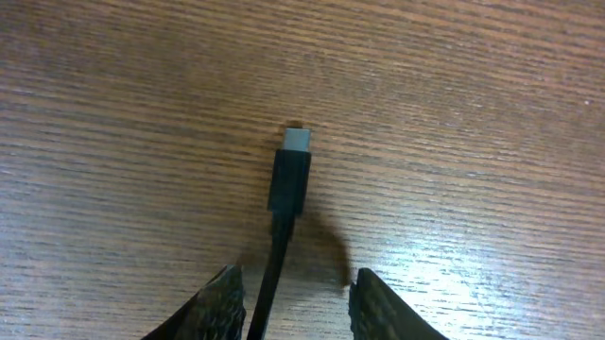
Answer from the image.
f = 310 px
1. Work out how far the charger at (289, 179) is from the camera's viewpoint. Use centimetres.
9.3 centimeters
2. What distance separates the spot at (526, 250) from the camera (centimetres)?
11.0 centimeters
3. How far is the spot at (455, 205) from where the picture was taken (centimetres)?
10.5 centimeters
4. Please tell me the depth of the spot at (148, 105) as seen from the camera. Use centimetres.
9.1 centimeters
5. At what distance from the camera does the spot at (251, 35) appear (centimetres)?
9.2 centimeters
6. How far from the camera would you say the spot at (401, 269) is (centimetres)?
10.6 centimeters
